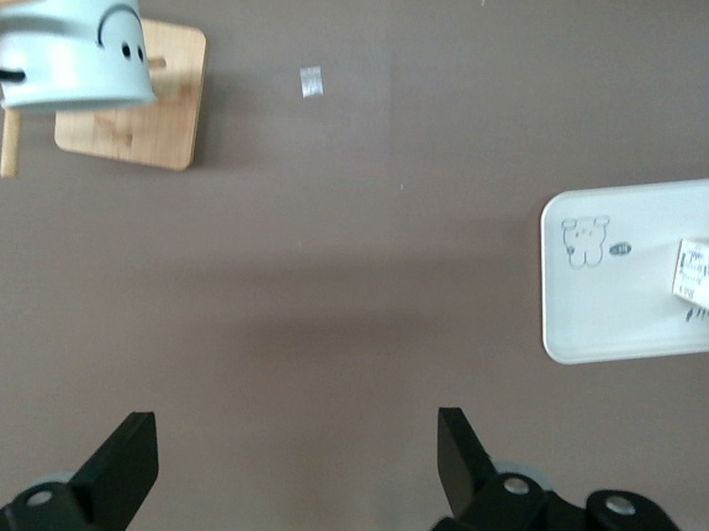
How far does the hand need to go straight ahead to be even with the cup in cm? Digits only.
12.8
State whether the cup appears left or right of the gripper.
left
how about the cup, up or down from the tool axis in the gripper cam?
up
